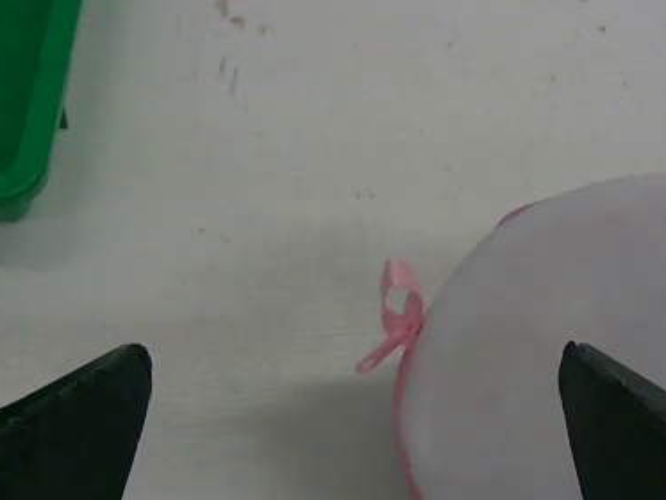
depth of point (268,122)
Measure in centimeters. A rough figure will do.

about 39 cm

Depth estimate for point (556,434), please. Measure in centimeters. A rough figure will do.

about 20 cm

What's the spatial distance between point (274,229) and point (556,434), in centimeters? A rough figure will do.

about 20 cm

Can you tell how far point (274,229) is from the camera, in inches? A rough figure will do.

about 14 in

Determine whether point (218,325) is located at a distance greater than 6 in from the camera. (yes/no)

yes

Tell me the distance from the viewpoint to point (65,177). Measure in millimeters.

about 349 mm

